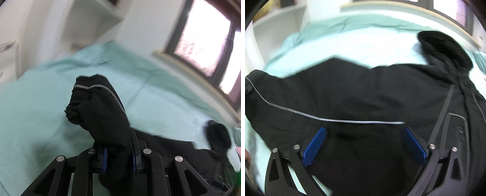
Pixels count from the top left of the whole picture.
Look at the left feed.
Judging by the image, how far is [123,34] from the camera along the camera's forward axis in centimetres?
72.8

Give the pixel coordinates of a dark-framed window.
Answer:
(211, 38)

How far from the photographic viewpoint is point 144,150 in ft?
0.247

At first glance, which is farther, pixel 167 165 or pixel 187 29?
pixel 187 29

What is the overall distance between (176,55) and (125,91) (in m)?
0.645

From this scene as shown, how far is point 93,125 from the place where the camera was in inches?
3.65

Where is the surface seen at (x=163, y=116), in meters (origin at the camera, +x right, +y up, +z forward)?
(0.169, -0.070, 0.377)

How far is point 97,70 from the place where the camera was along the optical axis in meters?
0.485

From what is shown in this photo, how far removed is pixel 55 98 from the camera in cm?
24.1

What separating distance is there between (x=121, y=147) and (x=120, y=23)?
89.9cm

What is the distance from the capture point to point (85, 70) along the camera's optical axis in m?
0.437

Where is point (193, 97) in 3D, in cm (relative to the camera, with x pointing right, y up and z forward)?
(56.2, 1.3, 65.6)

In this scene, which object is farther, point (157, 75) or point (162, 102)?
point (157, 75)

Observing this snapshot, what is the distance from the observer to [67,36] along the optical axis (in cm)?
53.9

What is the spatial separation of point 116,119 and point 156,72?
2.254 ft

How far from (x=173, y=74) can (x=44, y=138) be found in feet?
2.747

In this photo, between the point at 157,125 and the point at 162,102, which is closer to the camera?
the point at 157,125

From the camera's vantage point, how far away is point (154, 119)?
33.8 centimetres
